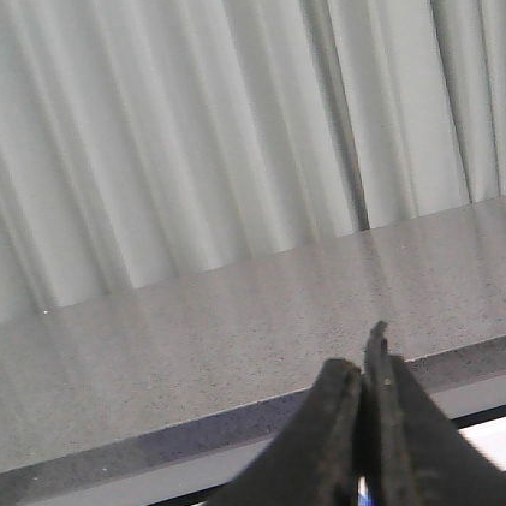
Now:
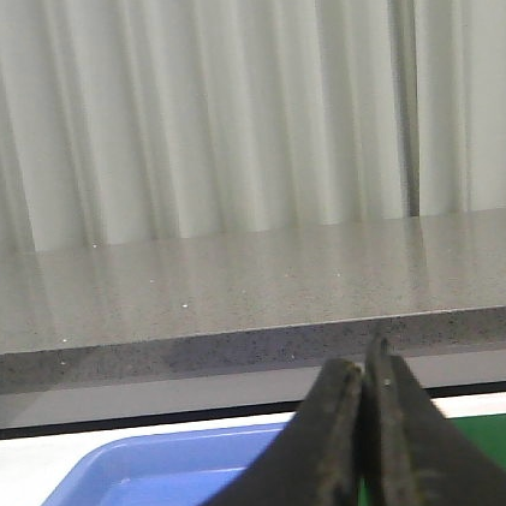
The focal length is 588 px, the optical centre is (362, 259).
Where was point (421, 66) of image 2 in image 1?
[348, 82]
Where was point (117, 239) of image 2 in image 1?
[67, 300]
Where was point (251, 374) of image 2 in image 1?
[229, 453]
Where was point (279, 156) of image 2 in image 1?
[220, 192]
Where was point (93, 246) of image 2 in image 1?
[43, 312]
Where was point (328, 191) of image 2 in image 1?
[276, 219]
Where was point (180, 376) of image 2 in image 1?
[158, 468]
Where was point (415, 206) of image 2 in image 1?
[364, 217]
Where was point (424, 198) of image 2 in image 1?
[372, 211]
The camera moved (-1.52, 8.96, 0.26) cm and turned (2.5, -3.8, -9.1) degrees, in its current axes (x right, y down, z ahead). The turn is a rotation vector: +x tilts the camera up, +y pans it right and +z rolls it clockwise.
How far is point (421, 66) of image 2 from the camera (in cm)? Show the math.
In image 1: (348, 82)
Lens distortion: small
With the camera's turn undone = (348, 82) rotated by (-2.5, 3.8, 9.1) degrees = (413, 112)
Disparity in y = 112 - 66 = 46 px
Pixels from centre = 112 - 259 = -147 px
Depth = (focal length * move down - pixels from centre * move ahead) / disparity = (588 * 8.96 - (-147) * 0.26) / 46 = (5268.48 - (-38.22)) / 46 = 5306.7 / 46 = 115.4 cm
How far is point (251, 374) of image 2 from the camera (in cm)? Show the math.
In image 1: (229, 453)
Lens distortion: small
With the camera's turn undone = (229, 453) rotated by (-2.5, 3.8, 9.1) degrees = (237, 458)
Disparity in y = 458 - 374 = 84 px
Pixels from centre = 458 - 259 = 199 px
Depth = (focal length * move down - pixels from centre * move ahead) / disparity = (588 * 8.96 - 199 * 0.26) / 84 = (5268.48 - 51.74) / 84 = 5216.74 / 84 = 62.1 cm
